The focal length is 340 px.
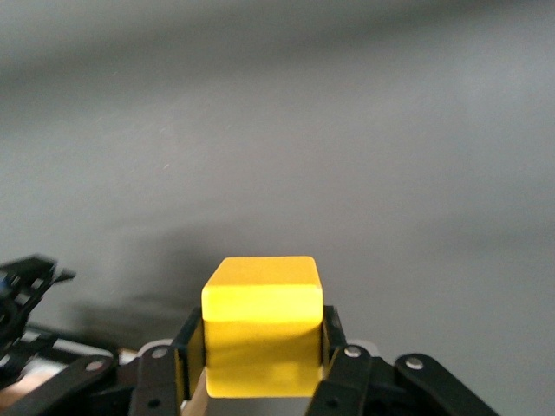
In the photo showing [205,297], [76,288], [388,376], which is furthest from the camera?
[76,288]

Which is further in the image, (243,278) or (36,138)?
(36,138)

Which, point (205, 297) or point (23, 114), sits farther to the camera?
point (23, 114)

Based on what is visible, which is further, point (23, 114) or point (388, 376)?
point (23, 114)

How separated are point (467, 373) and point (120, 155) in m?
0.67

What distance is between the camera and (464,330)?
1.741 ft

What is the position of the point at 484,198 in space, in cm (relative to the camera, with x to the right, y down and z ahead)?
(30.0, -1.5, 48.9)

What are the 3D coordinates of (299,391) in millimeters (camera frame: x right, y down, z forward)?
(8, 77, 141)

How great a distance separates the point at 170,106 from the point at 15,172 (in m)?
0.30

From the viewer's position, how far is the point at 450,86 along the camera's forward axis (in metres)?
0.47

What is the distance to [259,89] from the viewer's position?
19.43 inches

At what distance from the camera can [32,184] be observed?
56.1 centimetres

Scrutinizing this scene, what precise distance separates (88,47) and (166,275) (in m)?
0.38

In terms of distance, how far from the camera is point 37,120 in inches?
21.23

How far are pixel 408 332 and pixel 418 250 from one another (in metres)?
0.14

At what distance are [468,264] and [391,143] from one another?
22.2cm

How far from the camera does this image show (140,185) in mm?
541

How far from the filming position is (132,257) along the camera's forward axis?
1.863ft

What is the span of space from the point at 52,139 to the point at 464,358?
759 millimetres

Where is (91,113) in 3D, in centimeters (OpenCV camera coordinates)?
(-29.9, -15.3, 52.8)

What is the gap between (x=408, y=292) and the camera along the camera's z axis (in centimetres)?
52.8

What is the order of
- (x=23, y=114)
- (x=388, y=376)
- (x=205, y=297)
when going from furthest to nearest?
1. (x=23, y=114)
2. (x=205, y=297)
3. (x=388, y=376)

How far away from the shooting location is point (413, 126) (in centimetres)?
48.1
